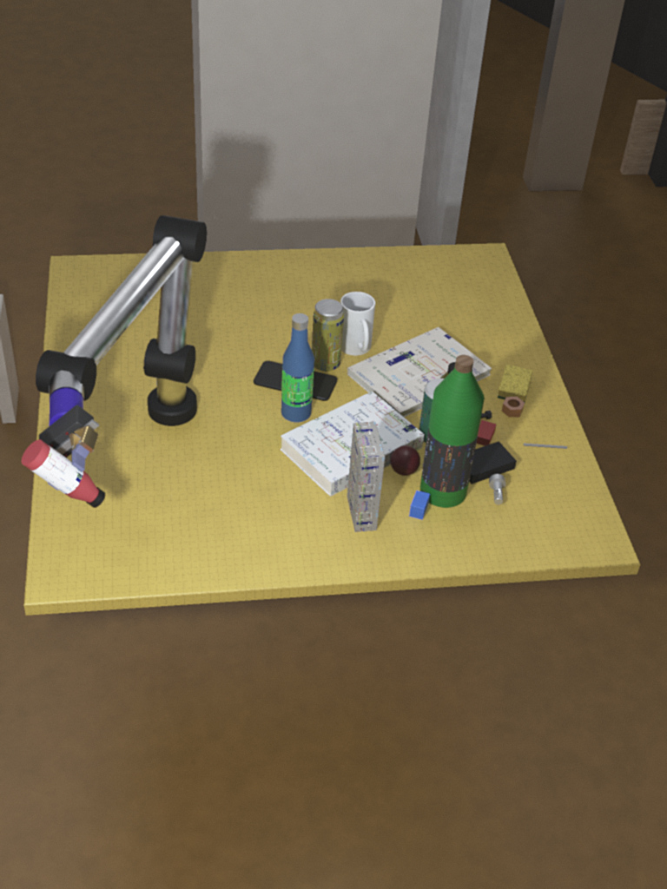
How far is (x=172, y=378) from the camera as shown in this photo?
7.252ft

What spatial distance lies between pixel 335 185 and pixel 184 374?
139.9 cm

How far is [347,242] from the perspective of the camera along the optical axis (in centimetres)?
355.9

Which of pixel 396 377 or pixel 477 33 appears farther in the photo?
pixel 477 33

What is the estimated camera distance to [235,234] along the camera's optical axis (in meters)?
3.488

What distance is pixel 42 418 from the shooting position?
7.478 feet

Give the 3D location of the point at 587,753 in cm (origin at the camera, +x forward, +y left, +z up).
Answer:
(278.5, -60.0, -72.9)

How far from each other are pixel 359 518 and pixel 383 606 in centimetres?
104.3

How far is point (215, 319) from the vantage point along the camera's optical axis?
2536 millimetres

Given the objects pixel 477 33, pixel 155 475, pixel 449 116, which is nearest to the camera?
pixel 155 475

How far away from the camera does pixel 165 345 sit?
7.178 ft

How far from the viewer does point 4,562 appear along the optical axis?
311.9cm

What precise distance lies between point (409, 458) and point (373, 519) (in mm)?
155

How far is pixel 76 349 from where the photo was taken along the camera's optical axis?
198.3cm

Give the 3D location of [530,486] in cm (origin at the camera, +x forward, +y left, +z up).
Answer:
(221.2, -36.9, -7.9)

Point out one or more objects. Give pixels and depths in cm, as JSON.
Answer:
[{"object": "mug", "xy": [357, 323], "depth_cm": 241.6}, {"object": "block", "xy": [485, 432], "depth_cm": 228.8}]

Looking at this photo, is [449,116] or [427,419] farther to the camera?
[449,116]

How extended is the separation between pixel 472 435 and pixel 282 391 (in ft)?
1.372
